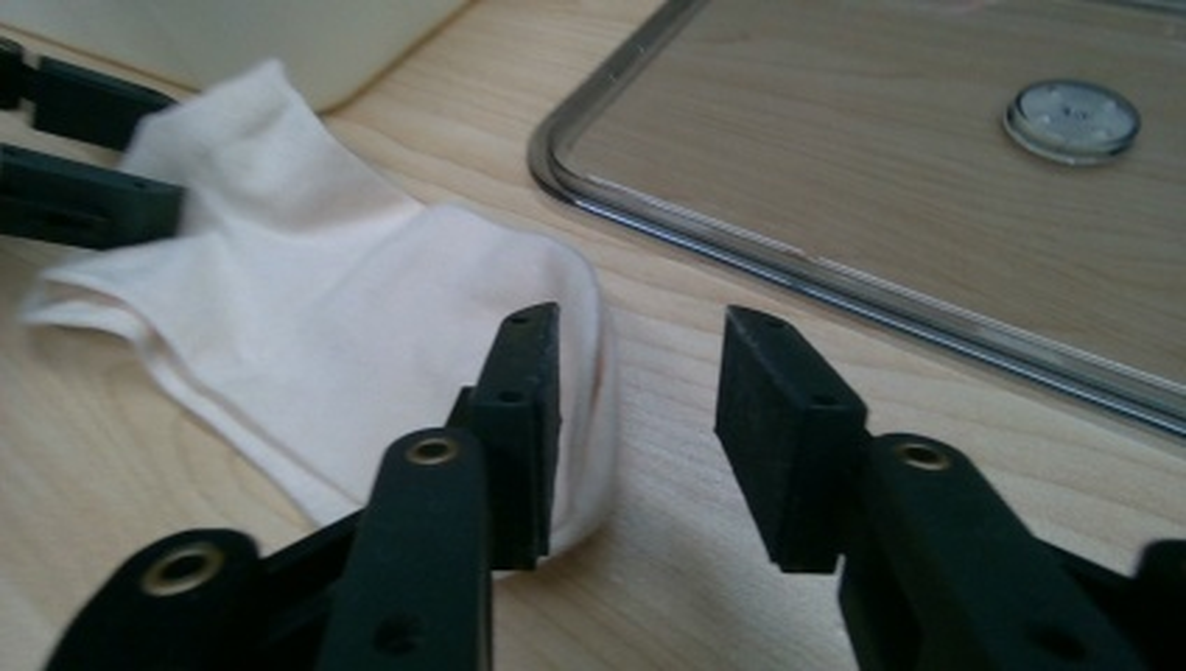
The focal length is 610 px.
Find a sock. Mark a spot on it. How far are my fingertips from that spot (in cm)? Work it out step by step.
Where the fingertips would meet: at (640, 370), depth ≈ 11.2 cm
Sock: at (351, 308), depth ≈ 16.5 cm
Forward = object depth - fingertip depth = 16.5 - 11.2 = 5.3 cm
Right of the fingertips ≈ -7.4 cm
Down from the fingertips ≈ -1.4 cm
Distance = √(forward² + right² + down²) = √(5.3² + (-7.4)² + (-1.4)²) = 9.2 cm
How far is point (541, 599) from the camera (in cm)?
12.2
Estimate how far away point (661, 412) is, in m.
0.144
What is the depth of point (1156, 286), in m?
0.154
